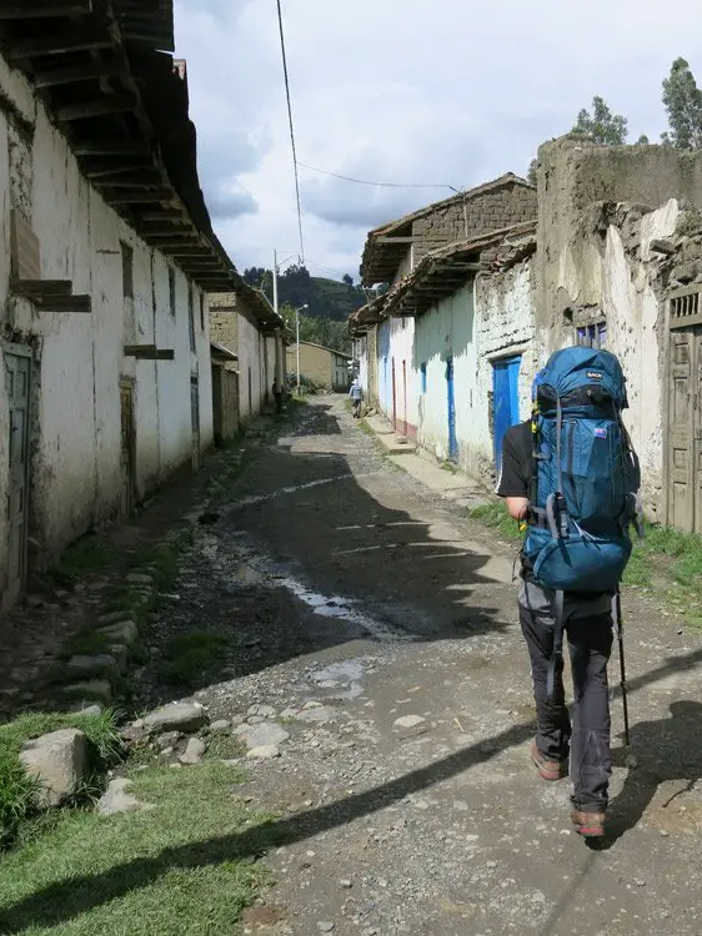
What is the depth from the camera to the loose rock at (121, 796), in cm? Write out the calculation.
Edge pixels: (98, 813), (151, 804)
Actual size parallel to the image plane ≈ 24.0 cm
Size in the image = √((151 - 98)² + (813 - 804)²) = 54 px
Focal length ≈ 930 px
Distance = focal length · actual size / size in the image = 930 · 24.0 / 54 = 413.3 cm
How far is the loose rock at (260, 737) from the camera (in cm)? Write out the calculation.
Edge pixels: (233, 733), (288, 733)
Actual size parallel to the image plane ≈ 29.5 cm
Size in the image = 288 - 233 = 55 px
Distance = focal length · actual size / size in the image = 930 · 29.5 / 55 = 498.8 cm
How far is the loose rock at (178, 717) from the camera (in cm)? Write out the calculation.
Edge pixels: (141, 718), (208, 716)
Actual size parallel to the image plane ≈ 36.8 cm
Size in the image = √((208 - 141)² + (718 - 716)²) = 67 px
Distance = focal length · actual size / size in the image = 930 · 36.8 / 67 = 510.8 cm
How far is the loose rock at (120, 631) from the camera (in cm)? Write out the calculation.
Edge pixels: (99, 632), (134, 622)
Actual size parallel to the image plane ≈ 26.5 cm
Size in the image = √((134 - 99)² + (632 - 622)²) = 36 px
Distance = focal length · actual size / size in the image = 930 · 26.5 / 36 = 684.6 cm
